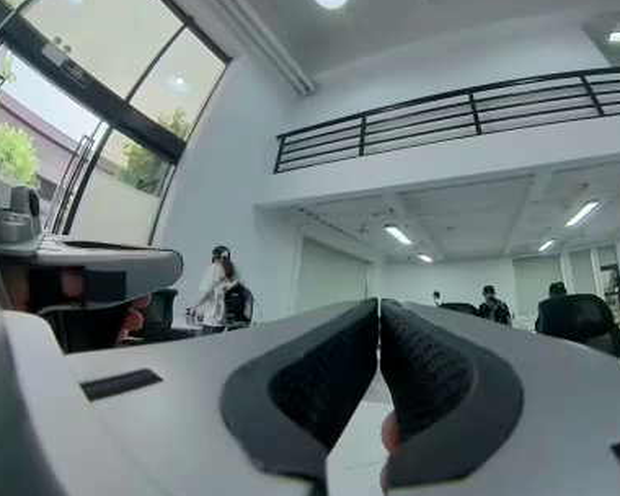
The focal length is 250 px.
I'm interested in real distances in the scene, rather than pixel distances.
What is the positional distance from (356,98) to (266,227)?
2.422 m

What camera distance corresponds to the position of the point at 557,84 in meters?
1.436

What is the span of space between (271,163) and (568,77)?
14.296 ft

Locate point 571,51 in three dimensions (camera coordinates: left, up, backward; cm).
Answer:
(-328.3, 240.7, -128.9)

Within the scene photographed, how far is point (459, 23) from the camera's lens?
7.055 feet

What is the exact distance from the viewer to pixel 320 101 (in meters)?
3.753

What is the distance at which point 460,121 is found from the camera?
2.171 meters

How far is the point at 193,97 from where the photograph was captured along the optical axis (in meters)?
3.033

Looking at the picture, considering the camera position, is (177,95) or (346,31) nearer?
(177,95)

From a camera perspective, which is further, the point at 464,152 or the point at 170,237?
the point at 170,237

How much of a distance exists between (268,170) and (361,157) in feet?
5.566

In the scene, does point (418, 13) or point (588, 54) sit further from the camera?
point (418, 13)

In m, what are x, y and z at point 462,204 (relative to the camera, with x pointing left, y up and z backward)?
(-2.159, 0.544, -3.029)

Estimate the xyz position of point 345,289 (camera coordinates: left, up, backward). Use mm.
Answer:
(-782, -975, -5812)

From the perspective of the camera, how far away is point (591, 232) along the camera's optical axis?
10.659 ft

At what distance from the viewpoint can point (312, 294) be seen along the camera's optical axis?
4.787 meters

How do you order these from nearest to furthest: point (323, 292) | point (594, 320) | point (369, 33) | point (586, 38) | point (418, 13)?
point (594, 320) → point (586, 38) → point (418, 13) → point (369, 33) → point (323, 292)

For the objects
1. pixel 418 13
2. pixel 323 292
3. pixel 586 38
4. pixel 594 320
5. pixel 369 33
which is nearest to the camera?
pixel 594 320

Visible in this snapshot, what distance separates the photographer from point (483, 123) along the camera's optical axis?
6.497 ft

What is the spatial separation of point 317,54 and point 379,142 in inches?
105.11

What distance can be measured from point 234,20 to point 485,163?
13.268 ft

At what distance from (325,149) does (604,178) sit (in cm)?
398.1

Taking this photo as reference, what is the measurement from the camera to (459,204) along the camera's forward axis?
10.008 feet
